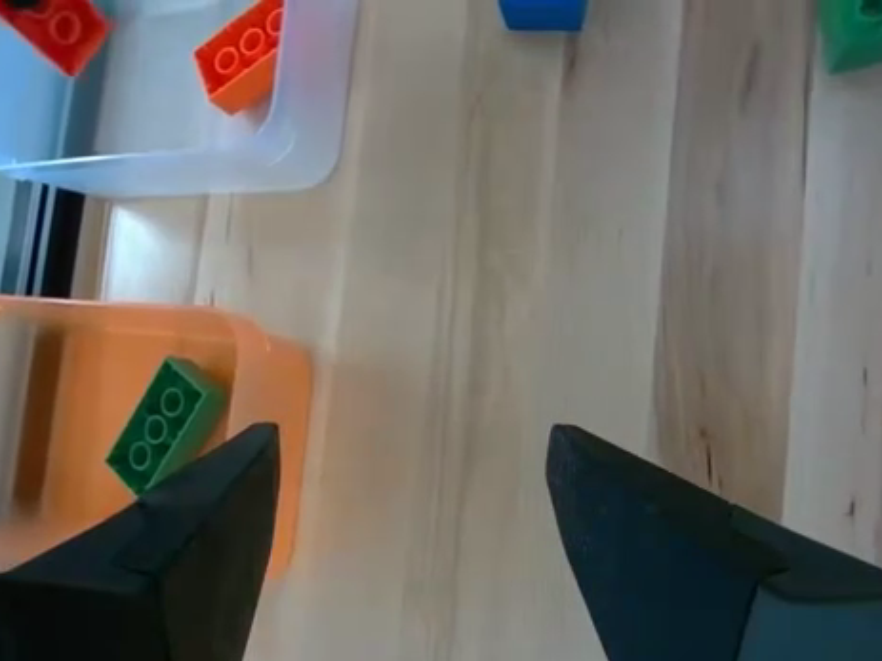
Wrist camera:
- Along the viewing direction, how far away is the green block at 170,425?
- 29.4 cm
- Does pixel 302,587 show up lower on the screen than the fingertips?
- yes
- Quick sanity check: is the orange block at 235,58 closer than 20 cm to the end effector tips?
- no
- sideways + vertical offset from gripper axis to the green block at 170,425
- 10.5 cm to the left, 8.0 cm down
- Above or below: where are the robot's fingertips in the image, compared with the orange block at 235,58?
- below
